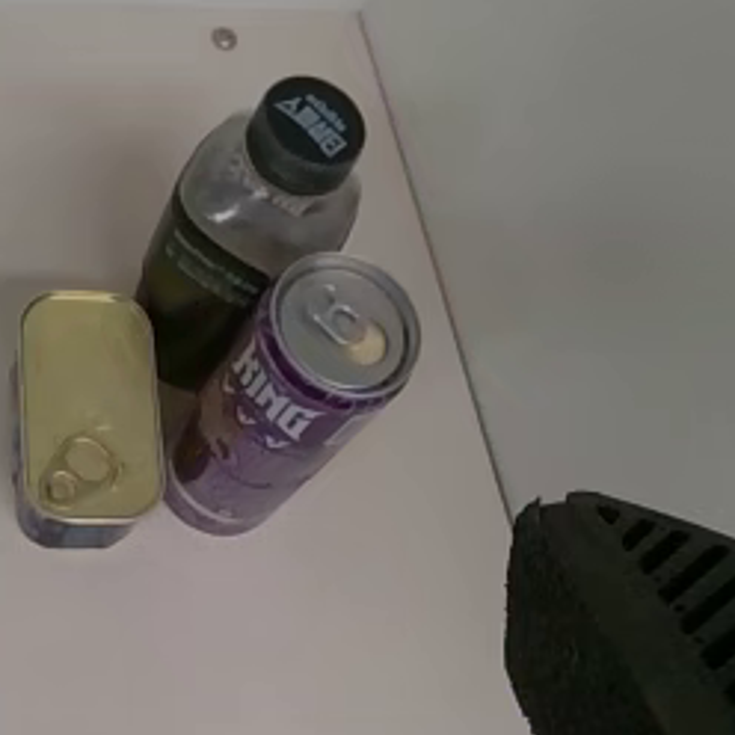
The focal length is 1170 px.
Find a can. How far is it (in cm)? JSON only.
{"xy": [226, 469], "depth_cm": 45.7}
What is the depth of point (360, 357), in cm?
39.1
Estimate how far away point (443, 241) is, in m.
0.598
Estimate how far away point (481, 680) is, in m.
0.525
